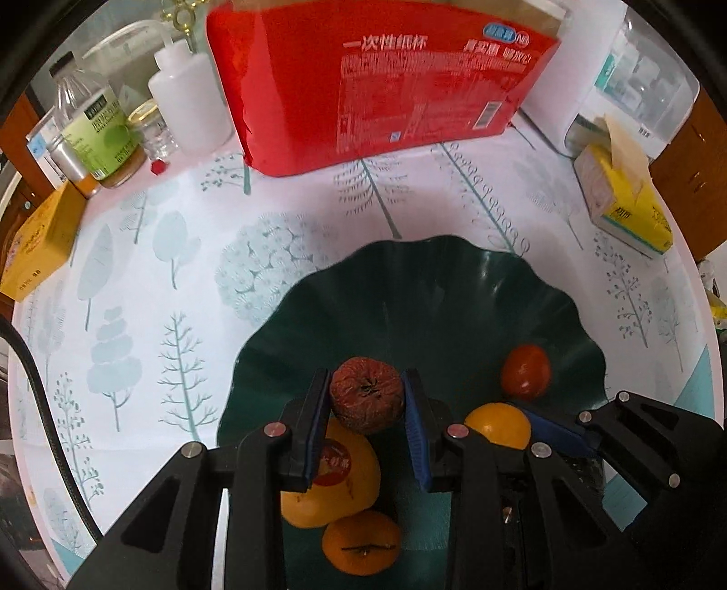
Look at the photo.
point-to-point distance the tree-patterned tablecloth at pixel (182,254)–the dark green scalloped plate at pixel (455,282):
197mm
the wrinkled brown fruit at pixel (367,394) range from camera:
101mm
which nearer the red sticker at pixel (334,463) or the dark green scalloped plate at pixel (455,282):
the red sticker
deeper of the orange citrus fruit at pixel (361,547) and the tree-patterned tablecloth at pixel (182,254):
the tree-patterned tablecloth
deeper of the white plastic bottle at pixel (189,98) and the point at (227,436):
the white plastic bottle at pixel (189,98)
